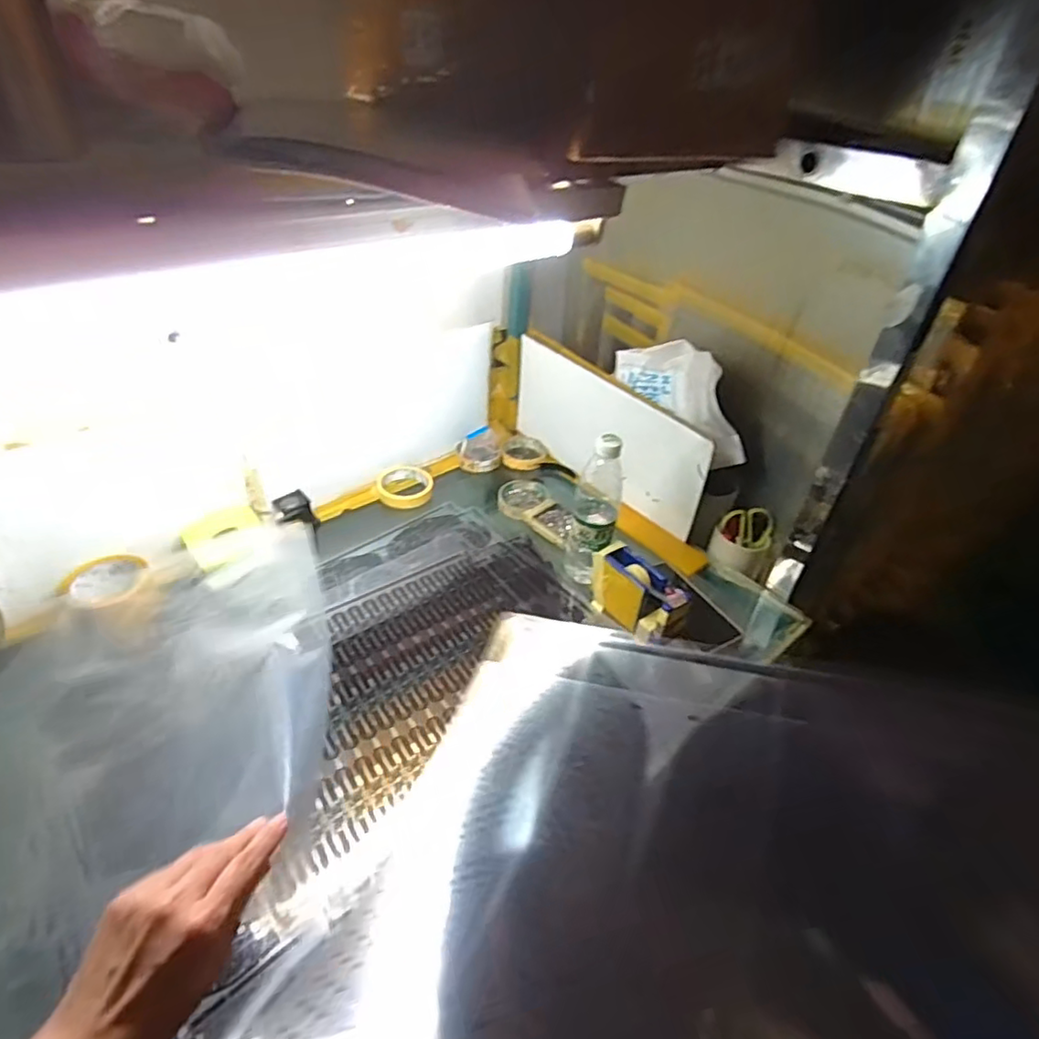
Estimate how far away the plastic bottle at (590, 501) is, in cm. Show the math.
Edges: (611, 433), (581, 585)
True size ≈ 21.5 cm
Apparent size = √((611 - 581)² + (585 - 433)²) = 155 px
Focal length ≈ 620 px
Distance = focal length · true size / apparent size = 620 · 21.5 / 155 = 86.0 cm
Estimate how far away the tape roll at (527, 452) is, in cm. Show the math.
Edges: (501, 454), (548, 454)
True size ≈ 9.0 cm
Apparent size = 548 - 501 = 47 px
Distance = focal length · true size / apparent size = 620 · 9.0 / 47 = 118.7 cm
